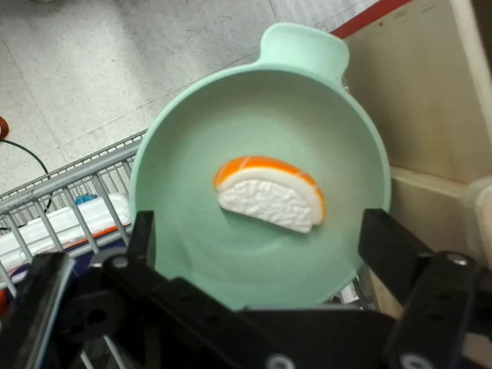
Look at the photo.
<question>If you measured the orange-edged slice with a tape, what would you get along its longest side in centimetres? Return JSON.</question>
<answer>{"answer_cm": 5.7}</answer>
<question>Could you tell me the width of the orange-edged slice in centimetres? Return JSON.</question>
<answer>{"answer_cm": 3.3}</answer>
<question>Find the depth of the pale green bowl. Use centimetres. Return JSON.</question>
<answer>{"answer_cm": 18.2}</answer>
